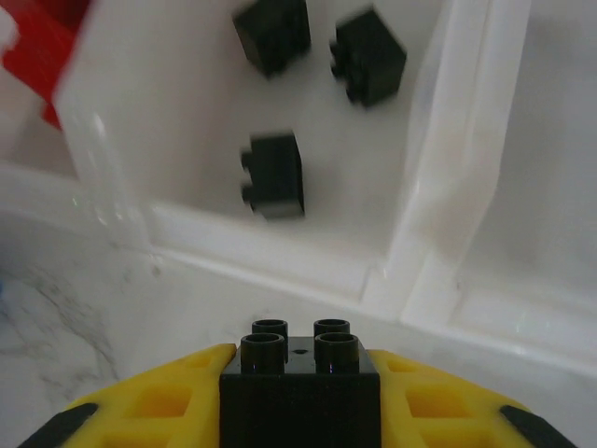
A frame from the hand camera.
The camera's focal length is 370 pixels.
the held black brick near (308, 367) z-depth (inches) = 2.9
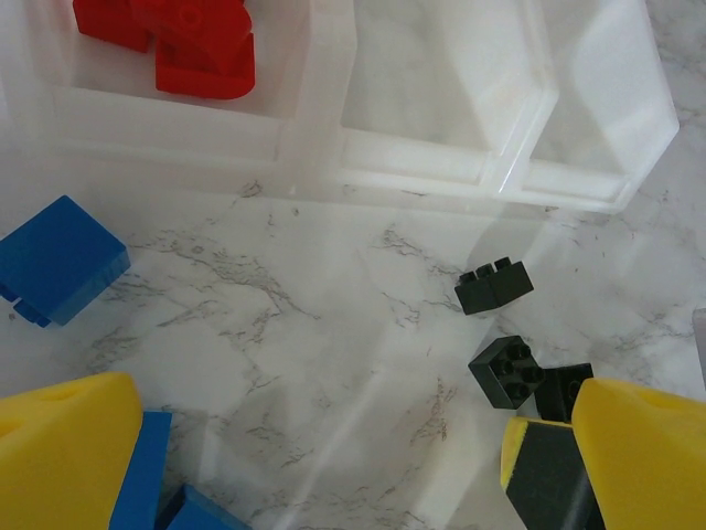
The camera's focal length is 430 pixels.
the point at (190, 117) z-depth (inches) = 7.3
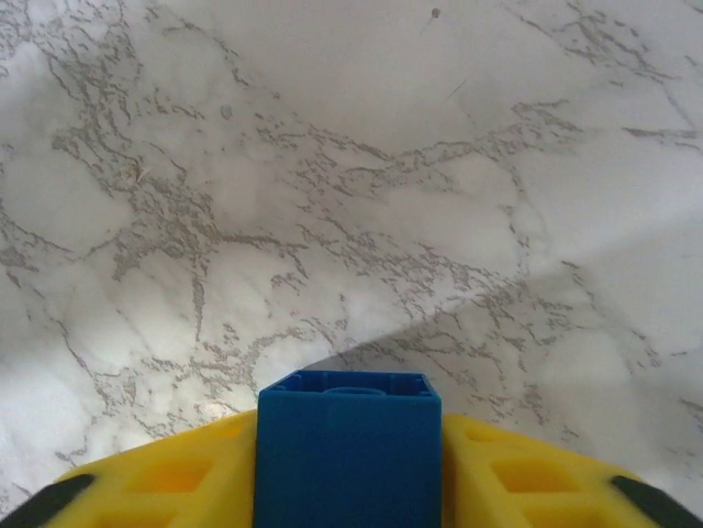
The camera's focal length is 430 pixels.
the point at (138, 395) z-depth (inches) = 4.3
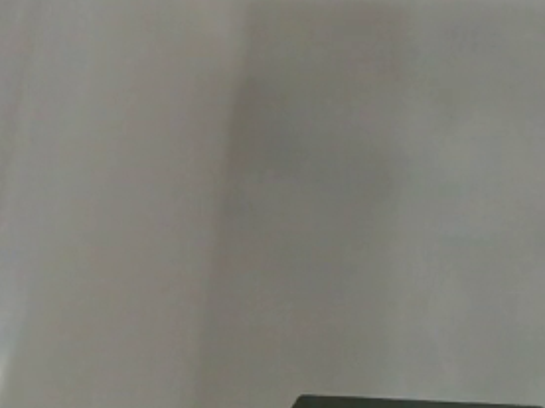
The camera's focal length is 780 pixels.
the point at (22, 50) z-depth (inches) = 5.1
